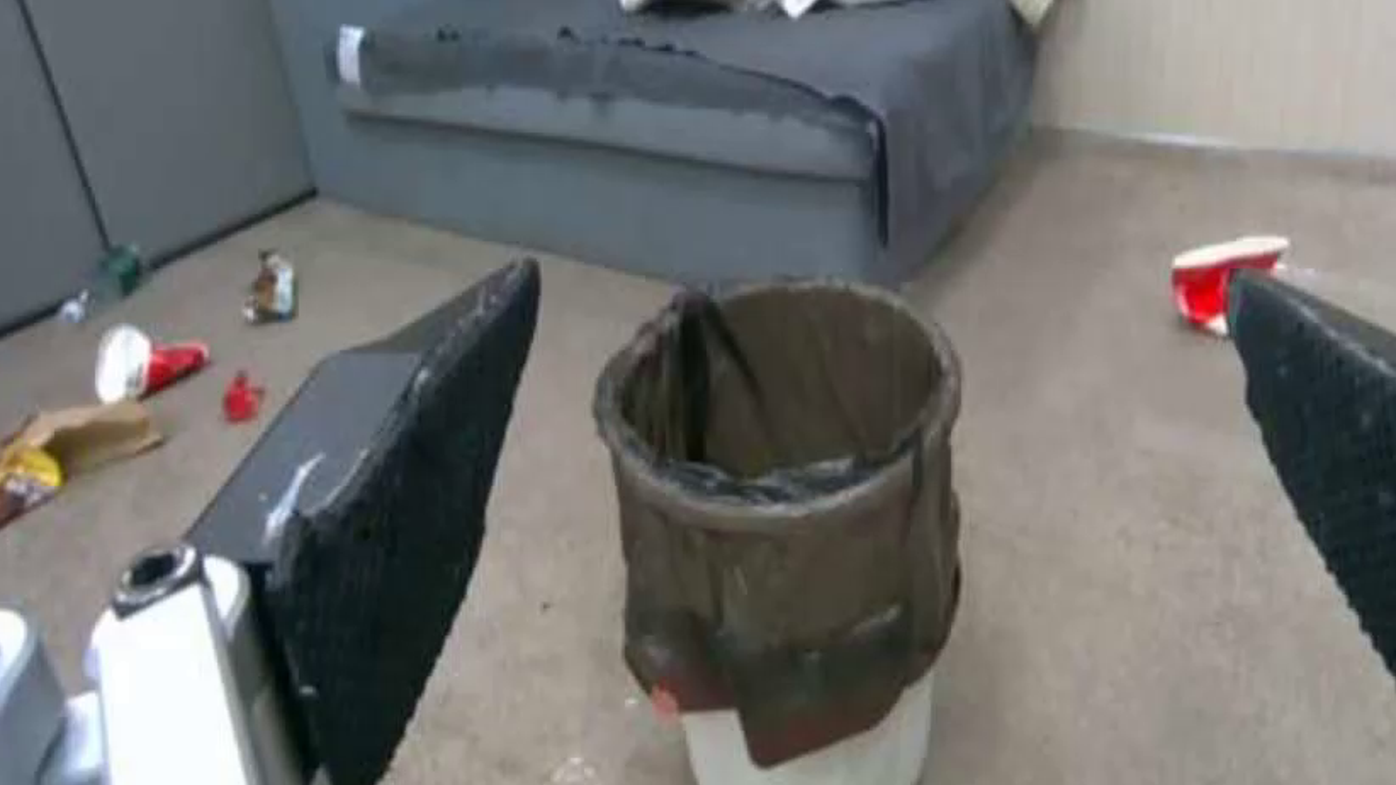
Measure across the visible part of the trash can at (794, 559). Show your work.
Actual size ≈ 22.3 cm
Edges: (624, 559), (956, 559)
Size in pixels = 956 − 624 = 332 px
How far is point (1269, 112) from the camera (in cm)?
154.7
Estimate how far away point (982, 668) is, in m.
0.725
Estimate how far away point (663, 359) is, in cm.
65.4
